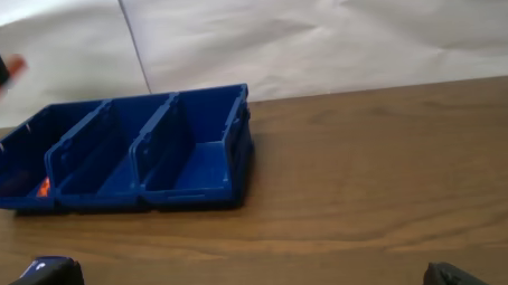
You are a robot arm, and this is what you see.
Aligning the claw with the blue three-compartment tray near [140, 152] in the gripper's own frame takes 12.4 cm left and 10.6 cm down.
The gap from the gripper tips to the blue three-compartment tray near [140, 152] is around 30.3 cm.
